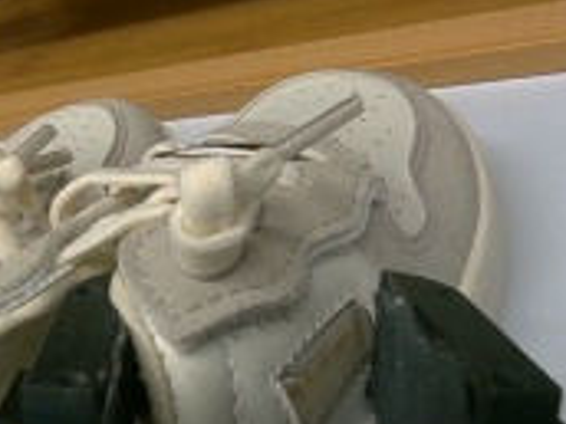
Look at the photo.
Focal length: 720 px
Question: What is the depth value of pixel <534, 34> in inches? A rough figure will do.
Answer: 8 inches.

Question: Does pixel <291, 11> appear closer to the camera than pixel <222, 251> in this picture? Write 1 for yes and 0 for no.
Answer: 0

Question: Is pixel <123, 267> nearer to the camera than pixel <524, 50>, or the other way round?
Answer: Pixel <123, 267>.

